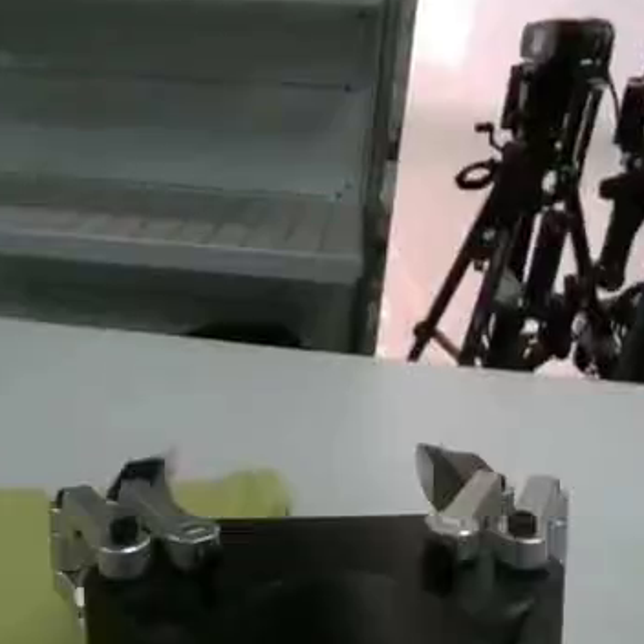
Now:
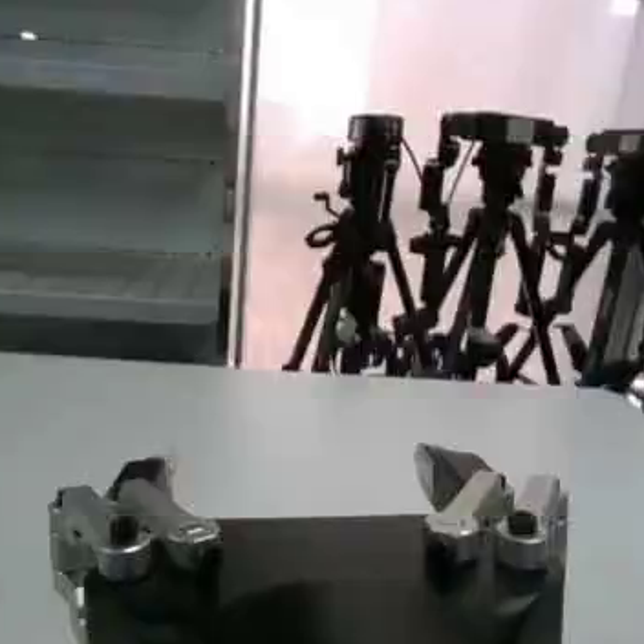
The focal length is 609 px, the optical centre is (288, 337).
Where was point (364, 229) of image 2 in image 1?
[539, 168]
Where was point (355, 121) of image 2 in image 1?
[536, 30]
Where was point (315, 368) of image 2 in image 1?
[464, 340]
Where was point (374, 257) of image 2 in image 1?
[551, 202]
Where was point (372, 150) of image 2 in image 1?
[570, 67]
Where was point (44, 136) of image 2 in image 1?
[161, 59]
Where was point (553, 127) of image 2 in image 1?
out of view
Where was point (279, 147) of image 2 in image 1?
[427, 67]
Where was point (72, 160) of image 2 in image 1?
[190, 87]
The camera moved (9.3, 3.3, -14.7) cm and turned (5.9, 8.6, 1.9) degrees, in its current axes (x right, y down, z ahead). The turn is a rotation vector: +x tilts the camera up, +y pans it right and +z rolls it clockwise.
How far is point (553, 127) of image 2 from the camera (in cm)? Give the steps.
Match in image 1: out of view, so can't triangulate
Depth by eye ≈ 117.0 cm
